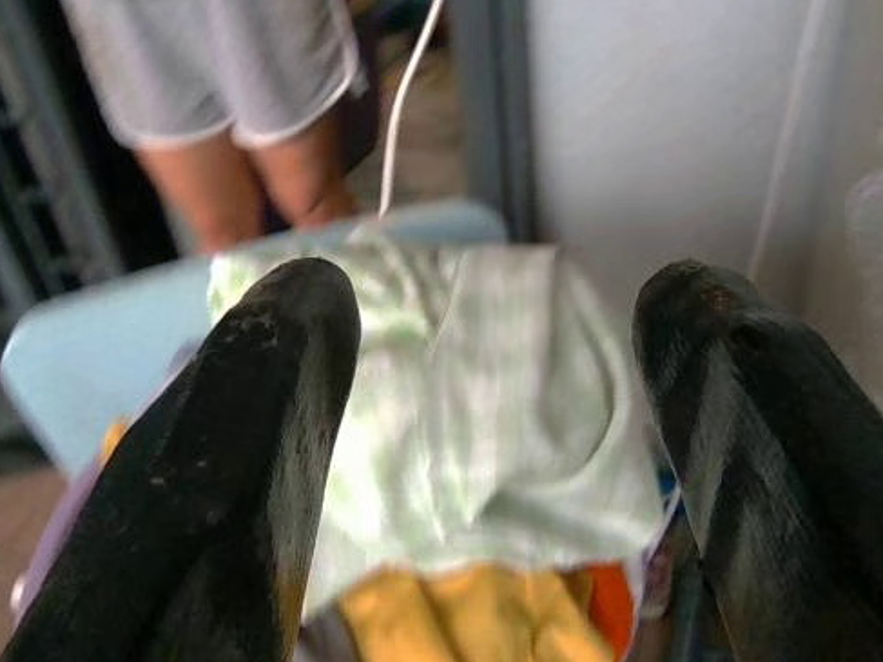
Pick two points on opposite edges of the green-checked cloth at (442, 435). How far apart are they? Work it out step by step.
Real size ≈ 14.8 cm
Opposite edges: (408, 247), (466, 563)
Size in the image = sqrt((466 - 408)^2 + (563 - 247)^2) = 321 px
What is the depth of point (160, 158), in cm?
94.4
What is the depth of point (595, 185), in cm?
86.9
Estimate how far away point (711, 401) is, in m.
0.08
